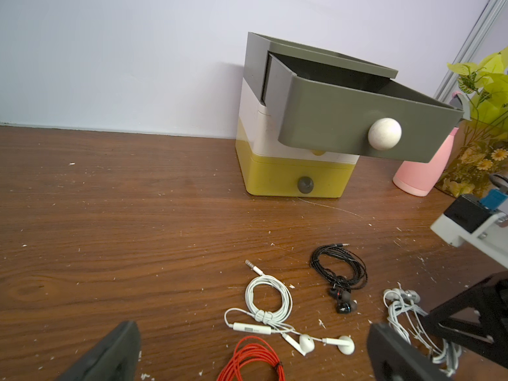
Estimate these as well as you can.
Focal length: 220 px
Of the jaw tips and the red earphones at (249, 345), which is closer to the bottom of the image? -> the red earphones at (249, 345)
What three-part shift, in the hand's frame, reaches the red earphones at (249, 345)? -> left by 0.3 inches; down by 4.4 inches; forward by 2.5 inches
